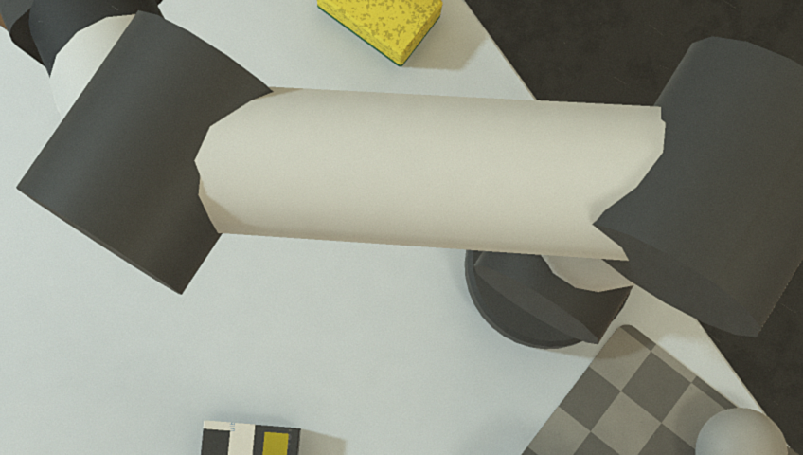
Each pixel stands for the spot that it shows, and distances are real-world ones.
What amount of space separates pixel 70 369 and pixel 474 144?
547 millimetres

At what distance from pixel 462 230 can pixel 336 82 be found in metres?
0.489

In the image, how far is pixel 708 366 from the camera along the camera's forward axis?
1128mm

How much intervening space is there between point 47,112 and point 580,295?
47.2cm

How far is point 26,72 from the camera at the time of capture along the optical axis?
1145 mm

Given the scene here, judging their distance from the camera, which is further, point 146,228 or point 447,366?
point 447,366

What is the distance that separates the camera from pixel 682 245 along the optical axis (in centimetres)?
63.8

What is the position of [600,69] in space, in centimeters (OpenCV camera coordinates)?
(25.2, -20.0, 180.5)

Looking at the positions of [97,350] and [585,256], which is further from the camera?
[97,350]

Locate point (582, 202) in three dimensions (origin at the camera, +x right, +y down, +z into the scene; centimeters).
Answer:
(8.5, -1.2, 66.6)

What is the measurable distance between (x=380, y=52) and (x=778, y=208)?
0.558m

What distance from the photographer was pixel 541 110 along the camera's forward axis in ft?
2.244

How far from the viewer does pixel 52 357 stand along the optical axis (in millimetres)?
1111

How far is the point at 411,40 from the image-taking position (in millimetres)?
1122

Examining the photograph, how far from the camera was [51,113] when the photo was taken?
1.141 m

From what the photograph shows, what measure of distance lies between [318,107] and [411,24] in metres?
0.446

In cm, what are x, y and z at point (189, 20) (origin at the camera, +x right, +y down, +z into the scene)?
(-17.2, -16.8, 115.6)

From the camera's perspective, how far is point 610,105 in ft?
2.254

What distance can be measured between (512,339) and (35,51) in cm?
46.1

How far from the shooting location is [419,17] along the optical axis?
112.5cm

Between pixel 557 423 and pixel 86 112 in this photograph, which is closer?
pixel 86 112
